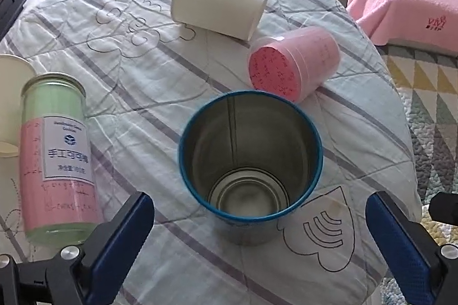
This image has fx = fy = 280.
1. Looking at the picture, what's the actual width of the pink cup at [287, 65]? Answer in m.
0.058 m
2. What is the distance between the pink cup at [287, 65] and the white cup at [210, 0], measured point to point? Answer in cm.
11.1 cm
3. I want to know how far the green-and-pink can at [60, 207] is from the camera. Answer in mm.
140 mm
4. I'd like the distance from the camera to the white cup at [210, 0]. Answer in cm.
25.8 cm
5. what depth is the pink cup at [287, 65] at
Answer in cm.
21.9 cm
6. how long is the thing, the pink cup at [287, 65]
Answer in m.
0.087 m
